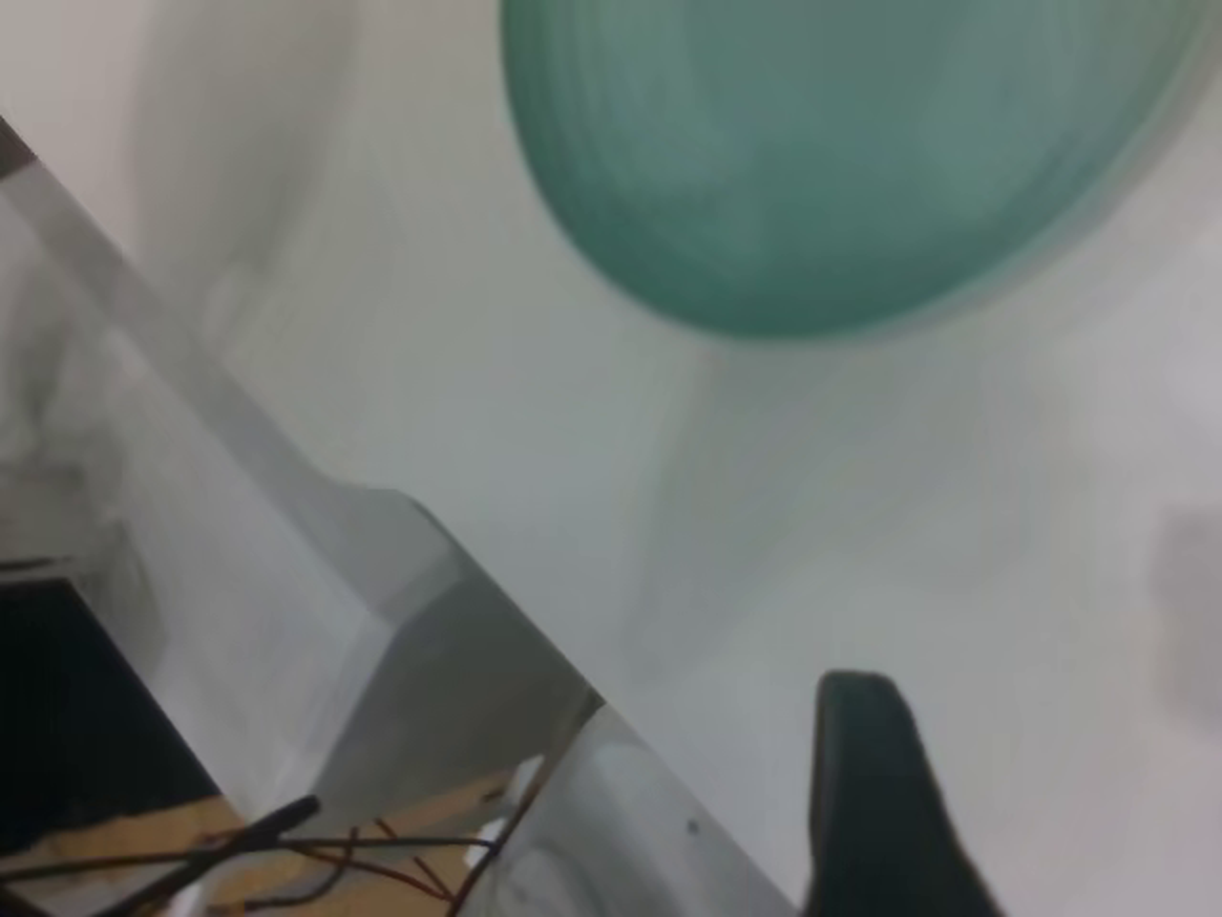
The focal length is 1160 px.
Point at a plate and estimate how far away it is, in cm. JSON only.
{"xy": [823, 153], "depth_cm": 31.6}
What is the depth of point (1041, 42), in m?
0.285
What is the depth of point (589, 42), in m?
0.352
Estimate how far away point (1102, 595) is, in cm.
28.3
